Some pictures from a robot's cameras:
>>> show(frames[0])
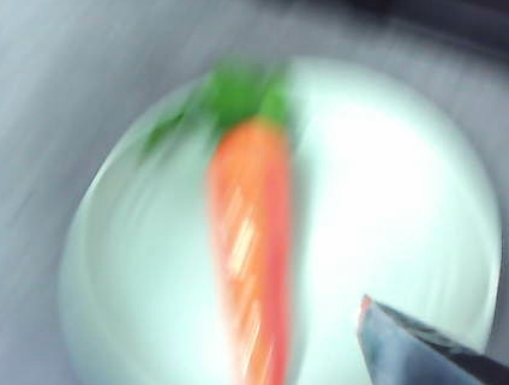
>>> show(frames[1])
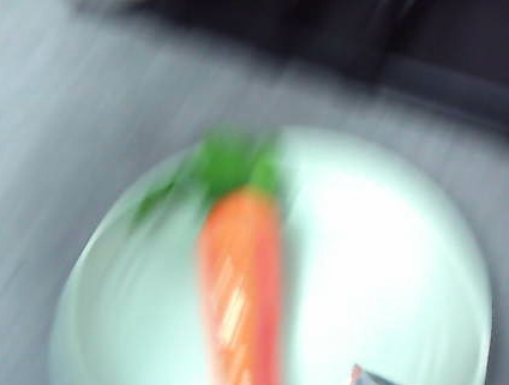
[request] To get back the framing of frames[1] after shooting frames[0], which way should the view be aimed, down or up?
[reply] up
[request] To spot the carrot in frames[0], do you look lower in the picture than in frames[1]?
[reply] no
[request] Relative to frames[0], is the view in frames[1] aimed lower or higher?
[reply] higher
